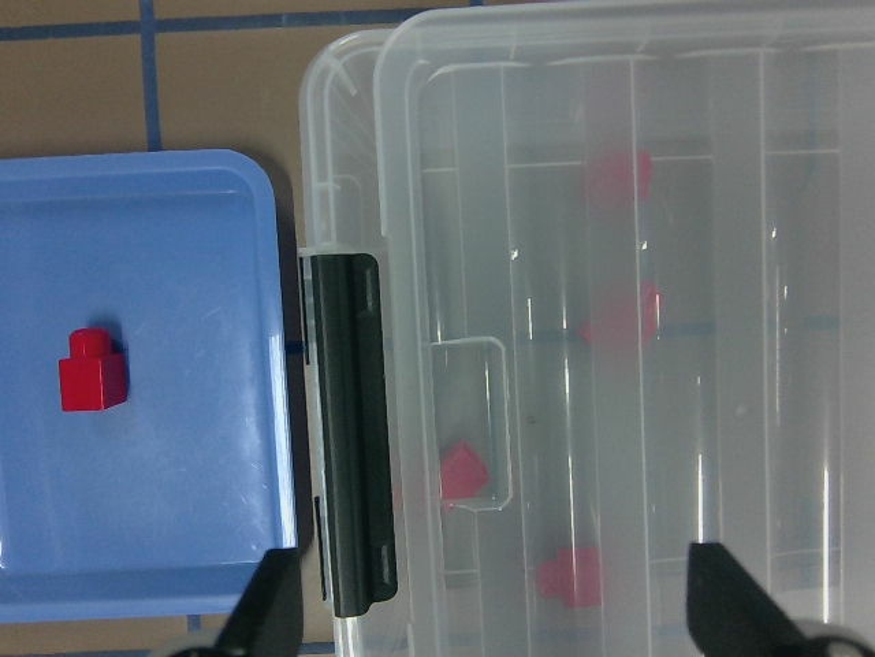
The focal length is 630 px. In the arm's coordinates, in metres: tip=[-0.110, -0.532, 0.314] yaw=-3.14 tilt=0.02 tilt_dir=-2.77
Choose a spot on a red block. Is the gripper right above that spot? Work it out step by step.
Red block: pixel (92, 372)
Where the gripper would land: (452, 365)
Gap right in the picture ≈ -0.253 m
Gap up in the picture ≈ 0.002 m
Picture right, in the arm's axes = (cos(yaw), sin(yaw)) = (cos(-3.14), sin(-3.14)) = (-1.000, -0.002)
Picture up, in the arm's axes = (-sin(yaw), cos(yaw)) = (0.002, -1.000)
Move = gap right · picture right + gap up · picture up = -0.253 · (-1.000, -0.002) + 0.002 · (0.002, -1.000) = (0.253, -0.001) m
Target = tip + move = (-0.110, -0.532) + (0.253, -0.001) = (0.143, -0.533) m
Distance to move = √(0.253² + (-0.001)²) = 0.253 m
Lined up (within 0.02 m)? 0.253 ≥ 0.02, so no
